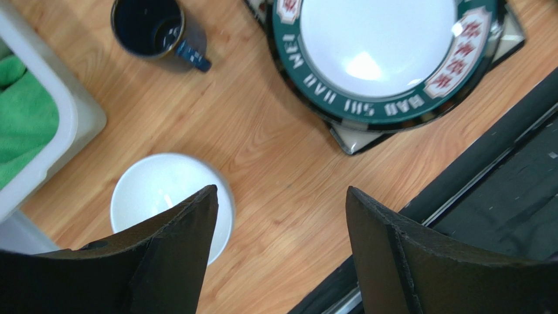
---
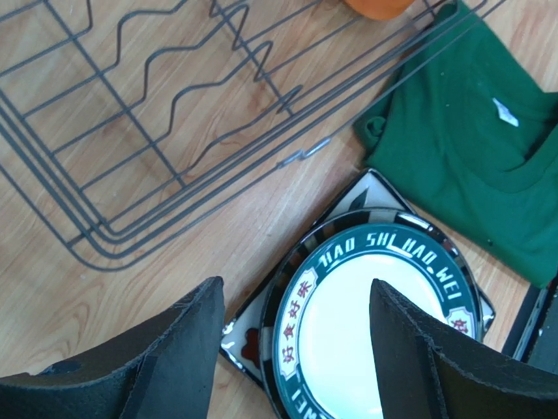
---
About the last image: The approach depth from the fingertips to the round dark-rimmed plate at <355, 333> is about 9 centimeters.
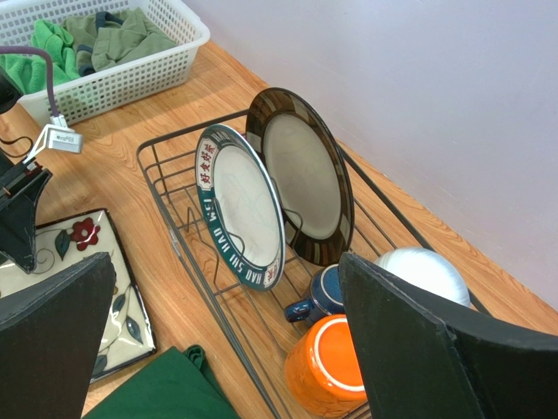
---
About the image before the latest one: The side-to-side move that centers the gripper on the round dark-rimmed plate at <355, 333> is 5 centimeters to the right.
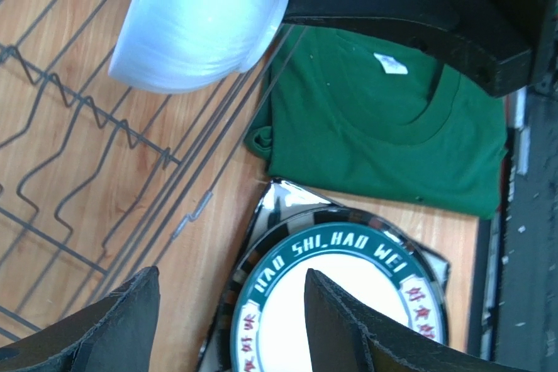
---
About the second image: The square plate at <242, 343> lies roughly 21 centimeters from the fingertips.
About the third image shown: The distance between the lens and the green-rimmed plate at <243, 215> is 48 centimeters.
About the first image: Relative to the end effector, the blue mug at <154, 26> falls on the left.
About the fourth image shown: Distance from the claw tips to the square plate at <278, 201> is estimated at 23 centimeters.
